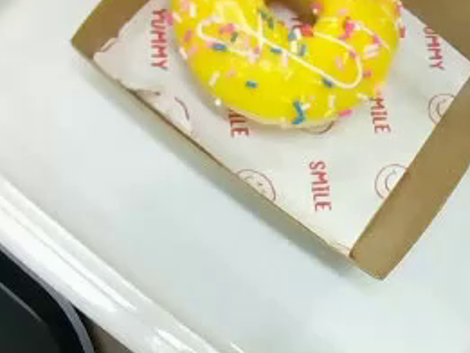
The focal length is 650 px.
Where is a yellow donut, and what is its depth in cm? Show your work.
Pixel: (278, 72)
Edge pixels: (171, 15), (398, 15)
Apparent span = 398 - 171 = 227 px
Real span ≈ 8.8 cm
Depth = focal length × real span / apparent span = 650 × 8.8 / 227 = 25.2 cm
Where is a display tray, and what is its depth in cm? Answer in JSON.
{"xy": [58, 162], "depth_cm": 24.0}
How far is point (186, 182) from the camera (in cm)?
25.1
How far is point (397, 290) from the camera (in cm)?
26.5
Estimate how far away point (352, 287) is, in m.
0.260
